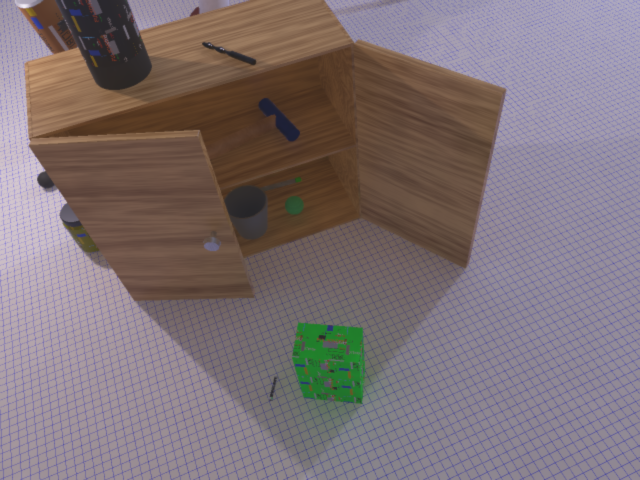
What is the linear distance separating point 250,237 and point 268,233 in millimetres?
39

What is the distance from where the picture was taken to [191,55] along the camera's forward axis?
86.6 cm

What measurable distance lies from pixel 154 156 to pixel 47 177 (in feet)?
2.10

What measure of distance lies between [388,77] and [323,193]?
41.2 cm

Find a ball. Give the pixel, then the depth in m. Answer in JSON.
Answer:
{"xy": [294, 205], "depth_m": 1.168}

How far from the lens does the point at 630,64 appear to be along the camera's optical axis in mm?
1400

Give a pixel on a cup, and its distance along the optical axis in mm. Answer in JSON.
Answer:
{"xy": [245, 207], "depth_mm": 1181}

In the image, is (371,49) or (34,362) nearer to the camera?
(371,49)

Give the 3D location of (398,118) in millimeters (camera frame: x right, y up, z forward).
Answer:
(126, 194, 903)

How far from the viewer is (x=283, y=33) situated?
2.887 ft

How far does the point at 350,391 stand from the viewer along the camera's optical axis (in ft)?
2.98

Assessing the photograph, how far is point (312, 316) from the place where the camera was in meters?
1.05

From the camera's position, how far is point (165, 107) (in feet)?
3.42

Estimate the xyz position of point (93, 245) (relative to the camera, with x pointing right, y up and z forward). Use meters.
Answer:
(-0.469, -0.011, 1.168)

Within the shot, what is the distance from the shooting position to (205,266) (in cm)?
100.2

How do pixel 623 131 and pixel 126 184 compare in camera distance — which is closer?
pixel 126 184

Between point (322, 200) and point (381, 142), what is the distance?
0.910ft

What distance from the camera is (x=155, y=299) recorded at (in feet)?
3.60
